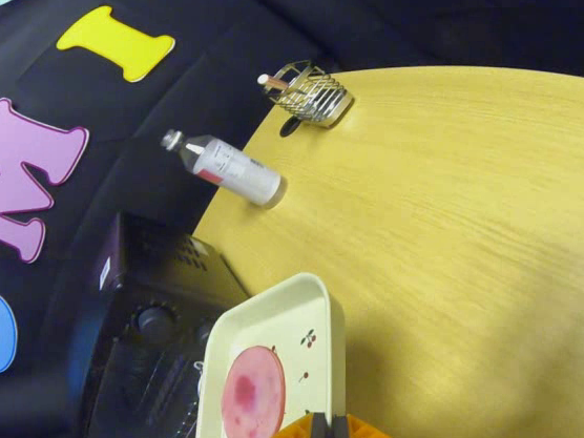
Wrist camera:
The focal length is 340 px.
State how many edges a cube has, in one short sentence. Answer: A cube has twelve edges.
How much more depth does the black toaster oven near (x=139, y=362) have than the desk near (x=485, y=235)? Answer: 5.0 cm
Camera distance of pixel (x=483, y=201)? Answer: 26.7 cm
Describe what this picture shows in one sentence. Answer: A tilted view of a wooden table holding a bottle, a metal wire holder, a black appliance and a cream tray with a round pink item, with colourful letter shapes on dark fabric behind.
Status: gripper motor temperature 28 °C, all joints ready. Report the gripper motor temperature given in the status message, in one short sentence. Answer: The gripper motor temperature is 28 °C.
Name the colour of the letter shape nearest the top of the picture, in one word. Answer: Yellow
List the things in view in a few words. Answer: Table, bottle, wire holder, black appliance, cream tray, round pink item, letter shapes
